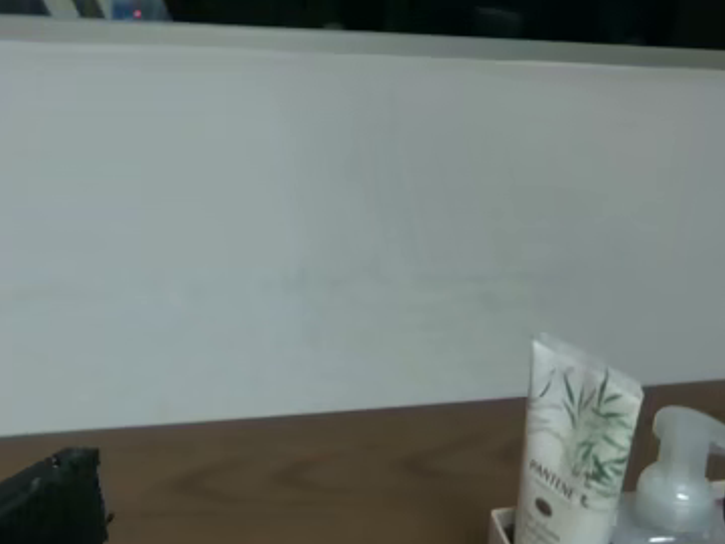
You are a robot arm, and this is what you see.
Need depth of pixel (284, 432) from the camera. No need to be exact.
65 cm
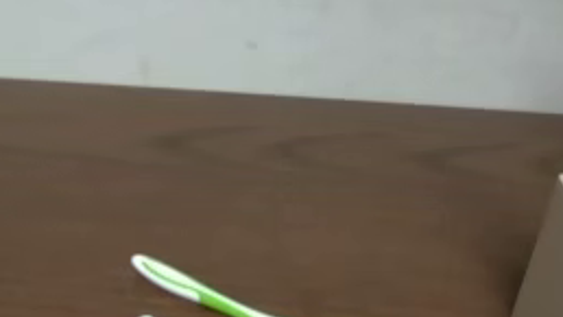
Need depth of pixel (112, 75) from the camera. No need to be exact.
61 cm
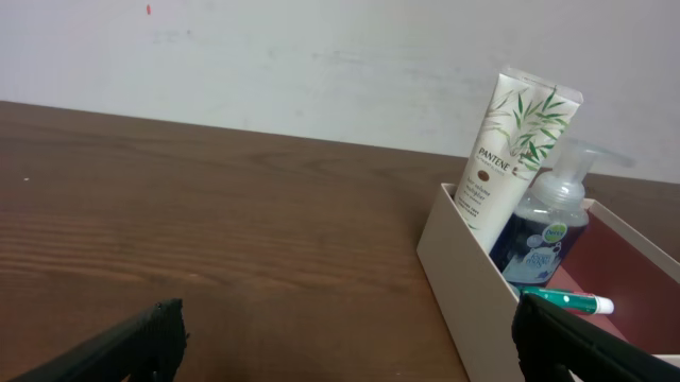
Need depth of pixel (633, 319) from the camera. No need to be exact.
33 cm
